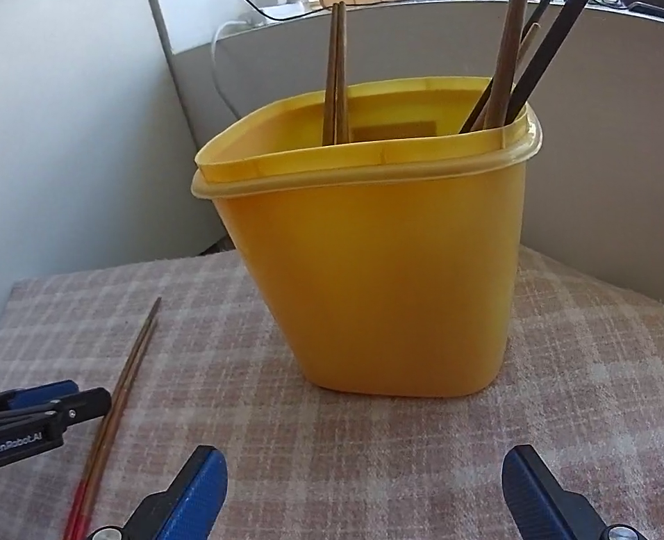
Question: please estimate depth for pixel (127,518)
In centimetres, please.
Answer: 19 cm

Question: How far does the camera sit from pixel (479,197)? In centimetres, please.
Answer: 13 cm

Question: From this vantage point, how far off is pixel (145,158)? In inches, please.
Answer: 22 in

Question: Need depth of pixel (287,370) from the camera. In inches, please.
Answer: 10 in

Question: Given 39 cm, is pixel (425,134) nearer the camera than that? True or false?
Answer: true

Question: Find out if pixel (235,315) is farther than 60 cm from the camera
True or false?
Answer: false

